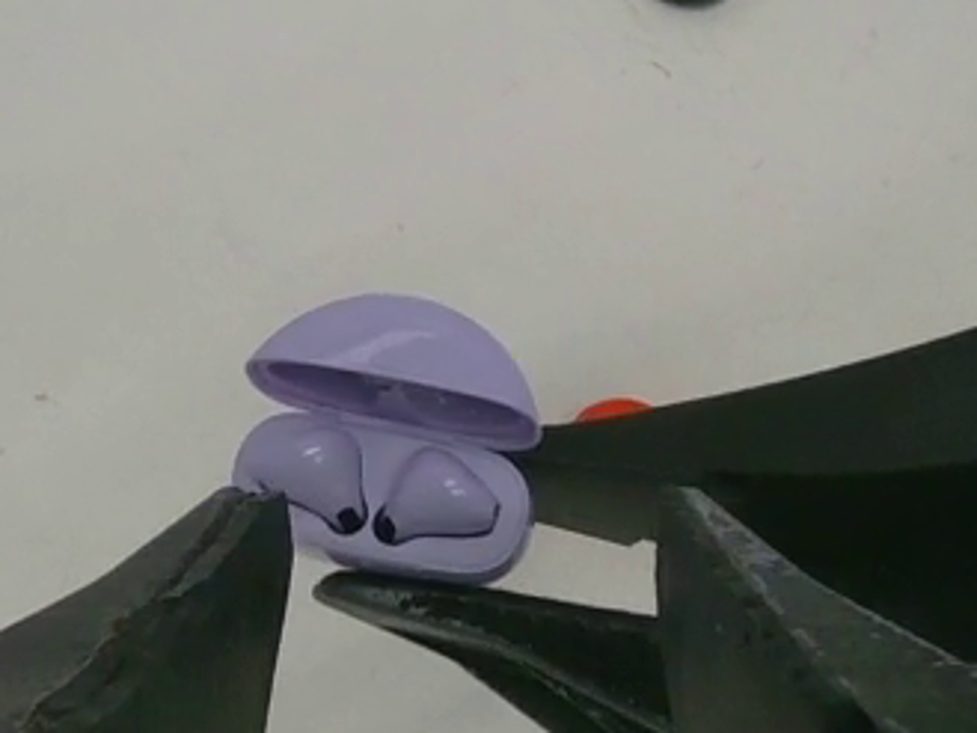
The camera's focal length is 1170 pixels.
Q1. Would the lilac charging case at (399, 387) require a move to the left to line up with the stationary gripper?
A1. no

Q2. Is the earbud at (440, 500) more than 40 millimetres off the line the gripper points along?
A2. no

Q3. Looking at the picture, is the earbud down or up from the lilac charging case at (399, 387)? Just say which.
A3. down

